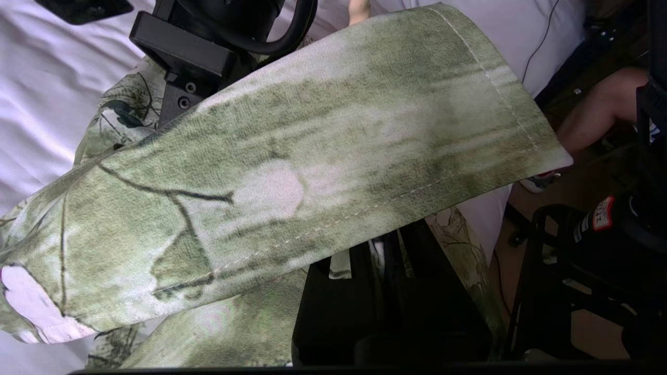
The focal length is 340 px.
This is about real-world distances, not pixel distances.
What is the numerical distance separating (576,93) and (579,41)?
0.155 metres

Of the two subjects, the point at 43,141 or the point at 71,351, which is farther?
the point at 43,141

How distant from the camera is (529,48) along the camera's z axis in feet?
2.911

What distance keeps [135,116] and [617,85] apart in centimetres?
122.2

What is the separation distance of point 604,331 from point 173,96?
1.484ft

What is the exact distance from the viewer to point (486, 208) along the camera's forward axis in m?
0.390

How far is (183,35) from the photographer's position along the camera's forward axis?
0.505 feet

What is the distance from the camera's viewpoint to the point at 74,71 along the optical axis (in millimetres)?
295

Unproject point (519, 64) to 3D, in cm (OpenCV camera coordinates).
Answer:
(50.8, -34.7, 90.3)

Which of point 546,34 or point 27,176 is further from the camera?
point 546,34

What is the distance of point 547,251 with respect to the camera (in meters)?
0.394

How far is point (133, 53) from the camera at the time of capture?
329 millimetres

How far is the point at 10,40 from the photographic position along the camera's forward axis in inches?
11.40

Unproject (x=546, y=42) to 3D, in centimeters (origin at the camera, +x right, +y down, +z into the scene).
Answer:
(57.4, -39.9, 88.8)

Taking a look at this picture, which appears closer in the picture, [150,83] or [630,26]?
[150,83]

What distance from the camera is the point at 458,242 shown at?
1.115ft

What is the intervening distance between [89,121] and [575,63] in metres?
1.205
